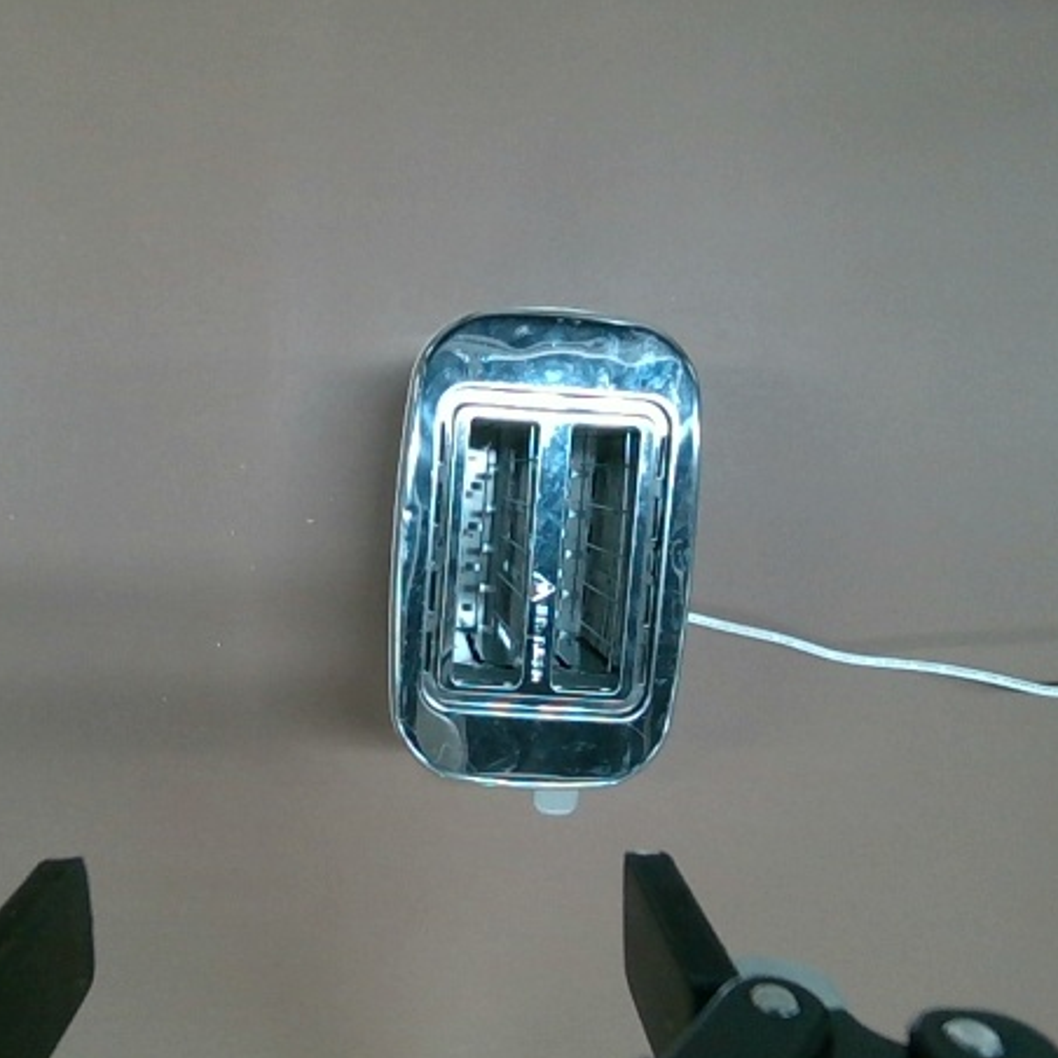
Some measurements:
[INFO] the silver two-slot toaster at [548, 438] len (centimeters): 24.9
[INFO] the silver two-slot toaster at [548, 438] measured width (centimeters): 15.3
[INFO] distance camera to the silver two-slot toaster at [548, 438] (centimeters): 46.2
